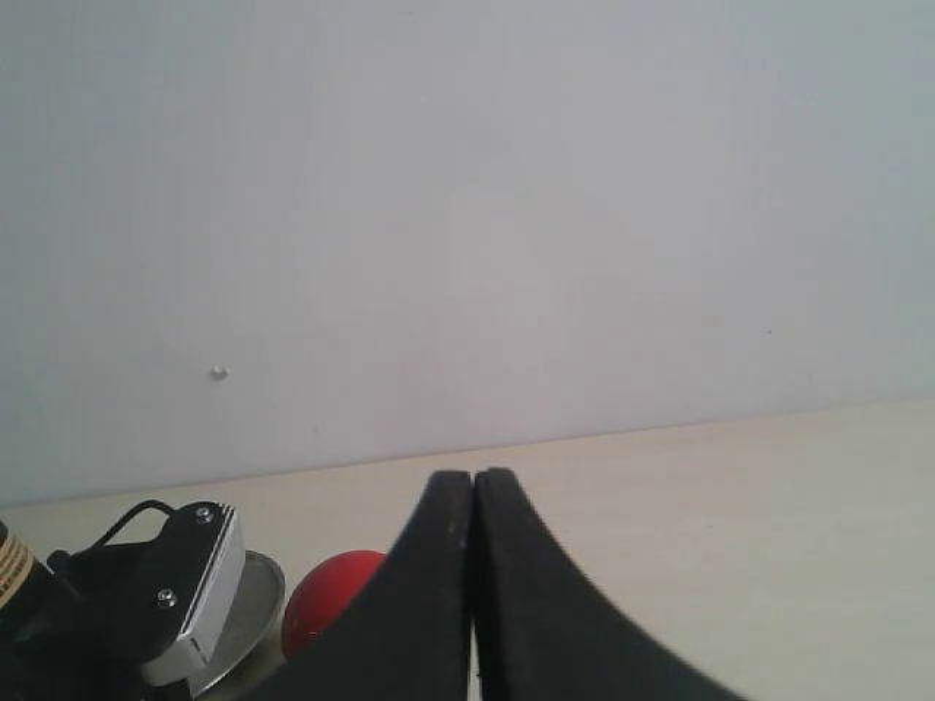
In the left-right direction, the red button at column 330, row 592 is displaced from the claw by 7.8 centimetres left.
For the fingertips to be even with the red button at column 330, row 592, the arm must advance 24.5 centimetres.
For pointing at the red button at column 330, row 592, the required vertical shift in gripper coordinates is down.
